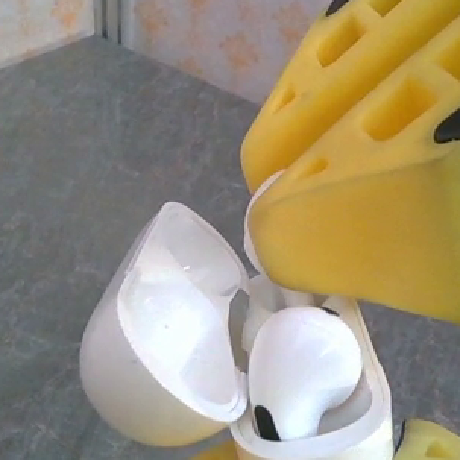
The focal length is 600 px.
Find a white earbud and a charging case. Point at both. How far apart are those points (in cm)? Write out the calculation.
White earbud: pixel (307, 354), depth: about 7.5 cm
Charging case: pixel (182, 308), depth: about 8.2 cm
Gap in the image plane: about 1.8 cm
Depth gap = 8.2 - 7.5 = 0.7 cm
Total distance = sqrt(gap in the image plane^2 + depth gap^2) = sqrt(1.8^2 + 0.7^2) = 1.9 cm
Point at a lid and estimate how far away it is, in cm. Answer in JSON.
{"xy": [161, 377], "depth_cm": 6.6}
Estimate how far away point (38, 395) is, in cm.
40.0
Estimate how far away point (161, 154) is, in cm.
63.7
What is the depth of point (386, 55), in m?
0.10
